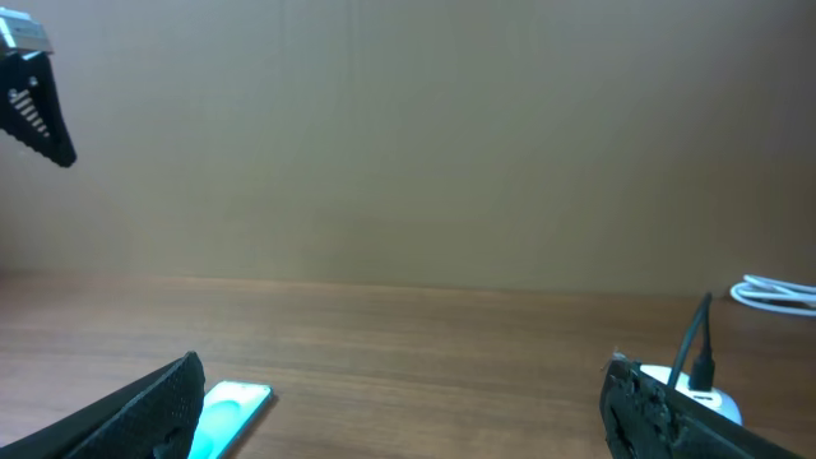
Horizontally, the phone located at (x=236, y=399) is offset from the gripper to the left.
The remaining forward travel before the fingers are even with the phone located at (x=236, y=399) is 23.2 centimeters.
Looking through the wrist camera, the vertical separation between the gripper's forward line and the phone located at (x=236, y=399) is 25.8 centimeters down.
